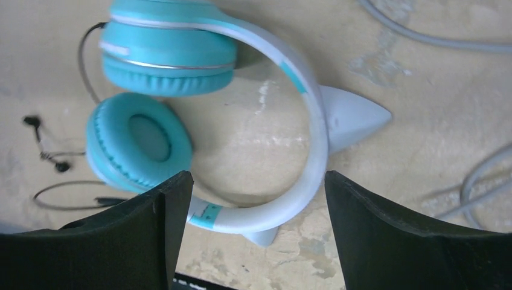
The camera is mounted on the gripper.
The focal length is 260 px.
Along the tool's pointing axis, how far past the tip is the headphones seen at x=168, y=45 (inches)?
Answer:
approx. 2.1 inches
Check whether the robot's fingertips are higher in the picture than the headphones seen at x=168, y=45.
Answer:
no
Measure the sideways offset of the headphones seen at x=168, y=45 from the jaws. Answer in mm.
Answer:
left by 49 millimetres
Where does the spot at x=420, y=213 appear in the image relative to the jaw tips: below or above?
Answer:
below
